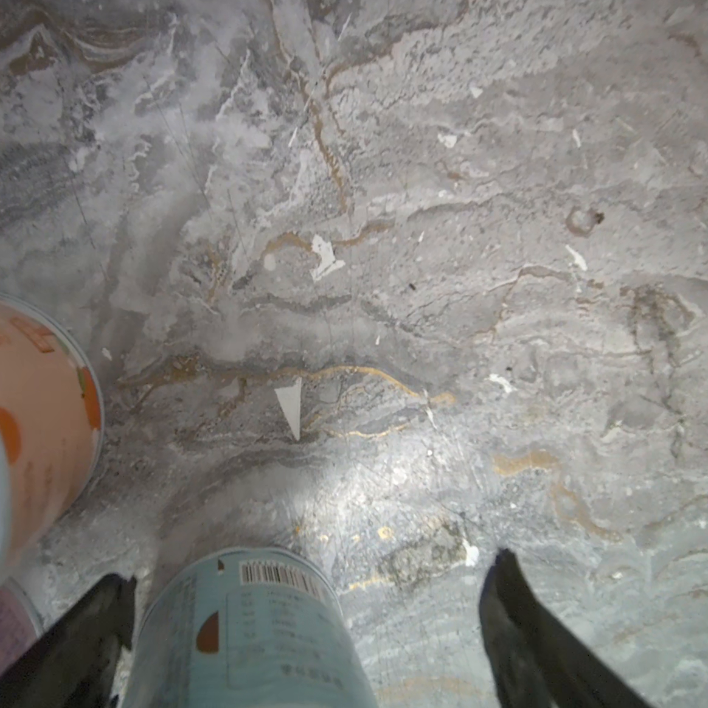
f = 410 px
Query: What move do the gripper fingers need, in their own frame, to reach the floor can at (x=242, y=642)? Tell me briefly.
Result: 1.4 centimeters to the left, 2.1 centimeters down and 0.3 centimeters forward, gripper frame.
